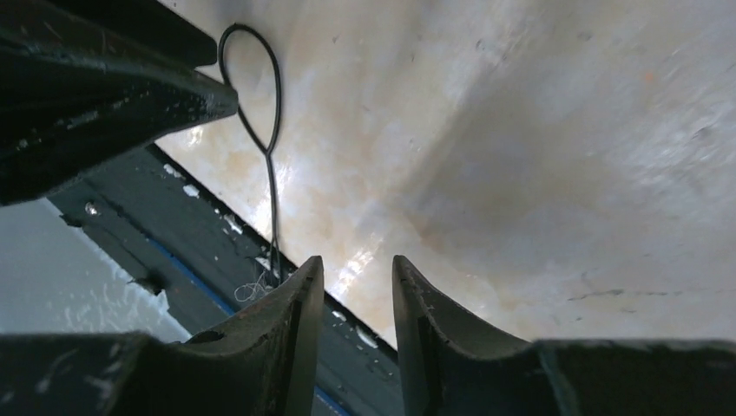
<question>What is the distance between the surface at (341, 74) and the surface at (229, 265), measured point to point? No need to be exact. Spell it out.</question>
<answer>Thirteen centimetres</answer>
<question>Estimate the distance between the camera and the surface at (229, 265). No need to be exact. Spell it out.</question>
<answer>Twenty-two centimetres</answer>
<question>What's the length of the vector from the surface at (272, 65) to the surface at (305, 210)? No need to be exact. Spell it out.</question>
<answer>Seven centimetres</answer>
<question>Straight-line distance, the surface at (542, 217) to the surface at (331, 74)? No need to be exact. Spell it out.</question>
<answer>Nine centimetres</answer>
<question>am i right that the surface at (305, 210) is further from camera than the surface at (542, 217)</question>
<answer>Yes</answer>
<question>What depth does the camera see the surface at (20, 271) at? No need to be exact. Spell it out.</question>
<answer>Thirty-six centimetres</answer>
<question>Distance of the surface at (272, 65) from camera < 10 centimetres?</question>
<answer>No</answer>
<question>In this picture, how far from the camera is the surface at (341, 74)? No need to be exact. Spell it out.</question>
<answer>Fourteen centimetres</answer>
